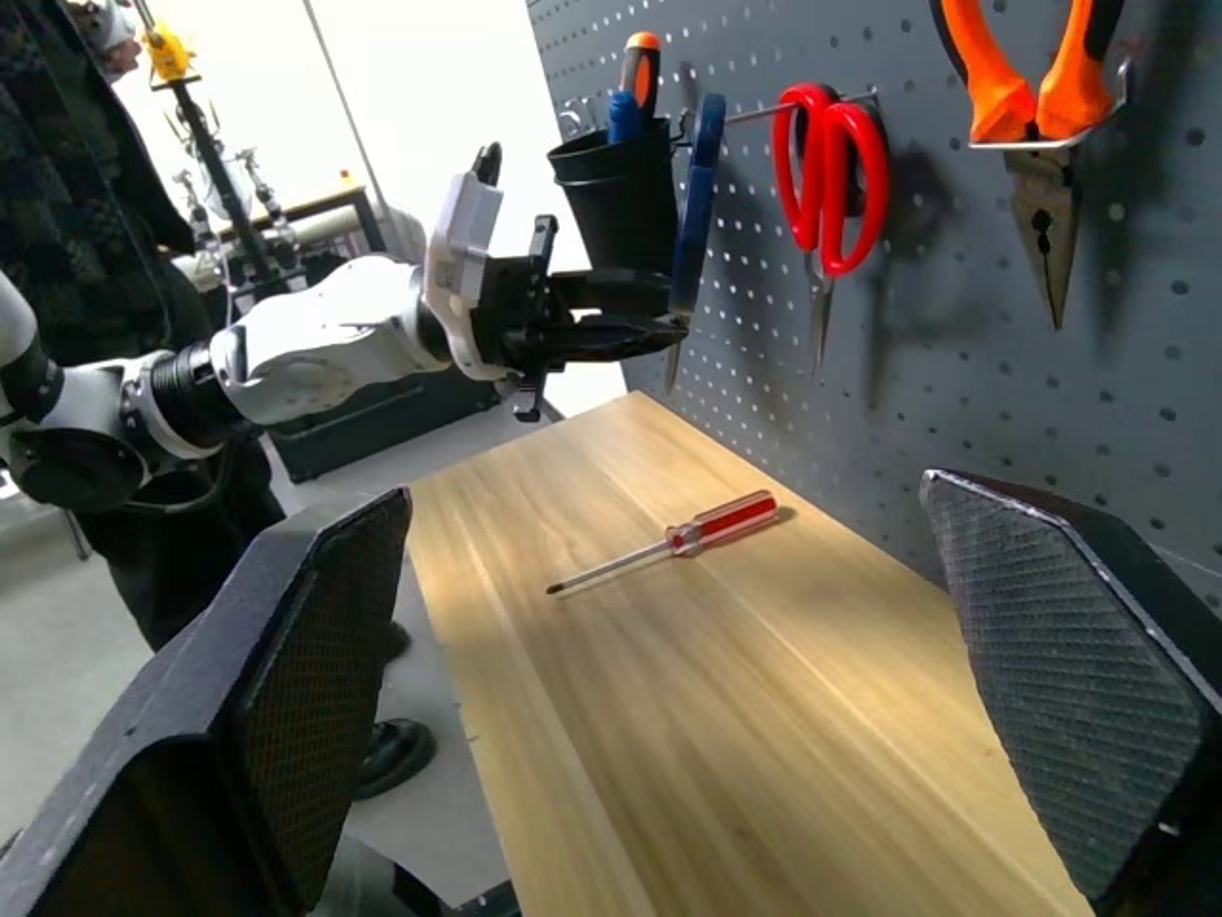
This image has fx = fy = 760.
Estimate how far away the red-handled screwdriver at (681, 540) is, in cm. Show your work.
Physical size: about 17.9 cm
Edge pixels: (551, 593), (776, 502)
Size in the image = sqrt((776 - 551)^2 + (593 - 502)^2) = 243 px
Depth = focal length * physical size / size in the image = 760 * 17.9 / 243 = 56.0 cm
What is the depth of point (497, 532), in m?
0.65
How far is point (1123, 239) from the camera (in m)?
0.27
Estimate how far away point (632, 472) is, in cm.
68.4
